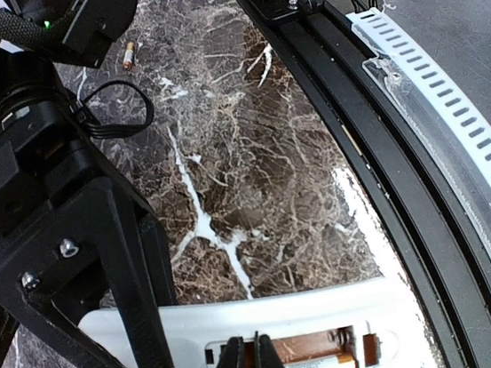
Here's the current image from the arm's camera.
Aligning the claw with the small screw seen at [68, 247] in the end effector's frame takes 59 millimeters to the left and 33 millimeters up.
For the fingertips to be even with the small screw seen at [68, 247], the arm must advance 8 millimeters.
